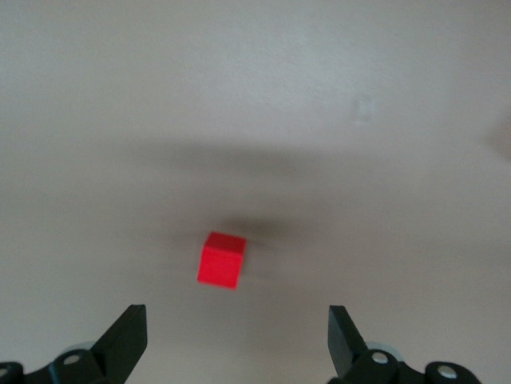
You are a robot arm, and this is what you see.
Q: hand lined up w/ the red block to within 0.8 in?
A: No.
